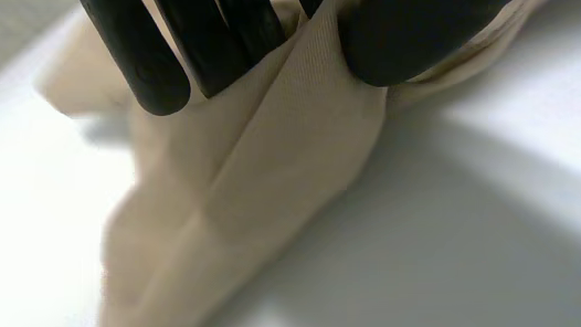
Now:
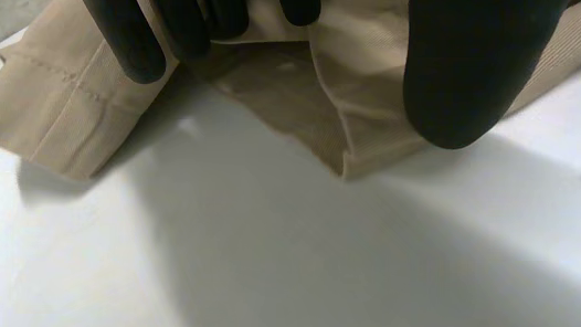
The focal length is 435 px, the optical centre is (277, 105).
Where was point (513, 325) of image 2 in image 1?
[482, 183]
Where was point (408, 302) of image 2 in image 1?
[406, 173]
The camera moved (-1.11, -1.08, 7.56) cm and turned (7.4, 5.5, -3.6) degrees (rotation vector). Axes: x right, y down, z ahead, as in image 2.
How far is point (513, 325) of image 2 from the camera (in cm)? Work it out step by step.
Same point in image 1: (482, 183)
Lens distortion: small
Corrected for the turn = (482, 183) rotated by (-7.4, -5.5, 3.6) degrees = (432, 250)
Shift in x = 432 − 513 = -81 px
Pixels from centre = 432 − 277 = 155 px
Depth = (focal length × move right − pixels from centre × move ahead) ÷ shift = (435 × (-1.11) − 155 × 7.56) ÷ (-81) = (-482.85 − 1171.8) ÷ (-81) = -1654.65 ÷ (-81) = 20.4 cm
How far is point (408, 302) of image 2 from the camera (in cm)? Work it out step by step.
Same point in image 1: (406, 173)
Lens distortion: small
Corrected for the turn = (406, 173) rotated by (-7.4, -5.5, 3.6) degrees = (359, 237)
Shift in y = 237 − 302 = -65 px
Pixels from centre = 237 − 105 = 132 px
Depth = (focal length × move down − pixels from centre × move ahead) ÷ shift = (435 × (-1.08) − 132 × 7.56) ÷ (-65) = (-469.8 − 997.92) ÷ (-65) = -1467.72 ÷ (-65) = 22.6 cm
